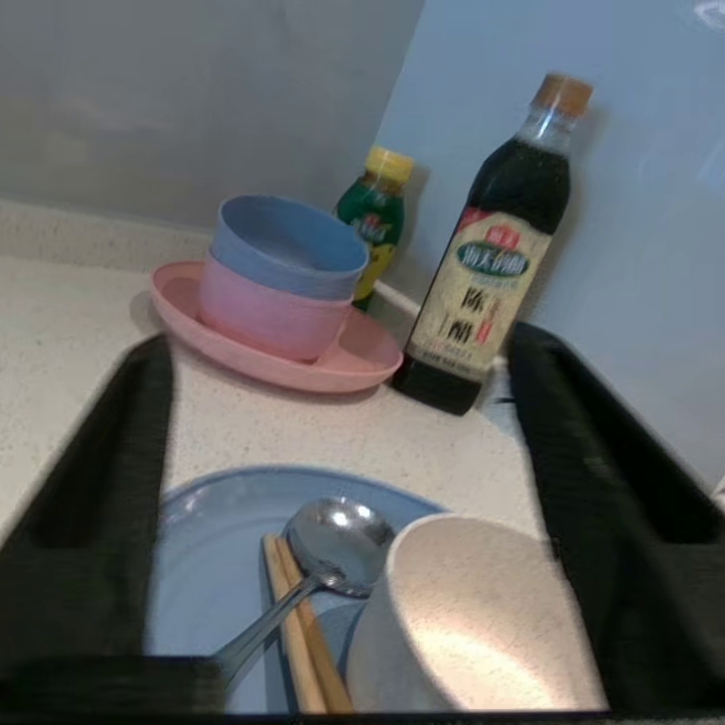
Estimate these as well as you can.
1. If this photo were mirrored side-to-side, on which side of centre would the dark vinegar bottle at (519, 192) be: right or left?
Left.
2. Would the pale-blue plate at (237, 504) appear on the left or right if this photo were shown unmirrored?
Left.
